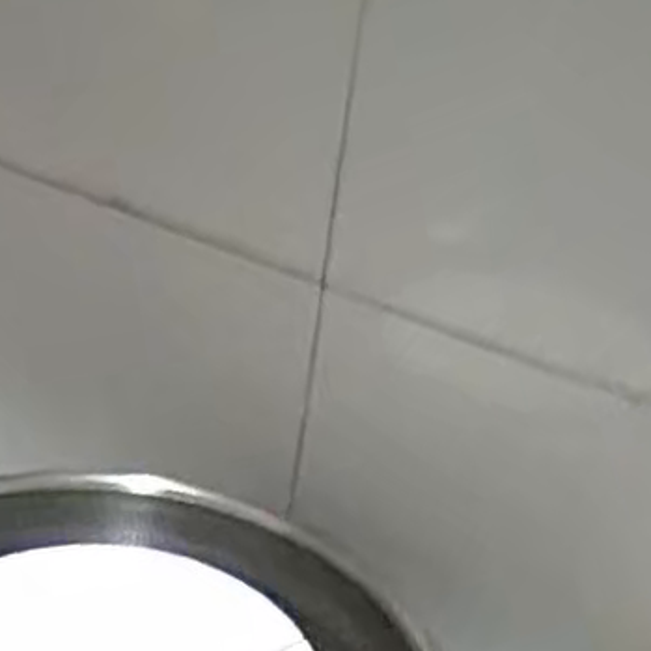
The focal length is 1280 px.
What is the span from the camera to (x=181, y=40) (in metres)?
1.132

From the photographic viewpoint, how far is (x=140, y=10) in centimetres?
107.5

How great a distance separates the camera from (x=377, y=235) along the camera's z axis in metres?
1.055

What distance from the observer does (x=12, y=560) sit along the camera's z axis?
64.7 cm

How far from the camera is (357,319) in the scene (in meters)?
0.793

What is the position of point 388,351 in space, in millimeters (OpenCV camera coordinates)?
(39, 17, 801)

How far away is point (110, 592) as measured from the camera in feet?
2.095

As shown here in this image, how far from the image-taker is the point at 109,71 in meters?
1.124

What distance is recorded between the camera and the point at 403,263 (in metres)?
1.106

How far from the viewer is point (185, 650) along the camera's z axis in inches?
24.18
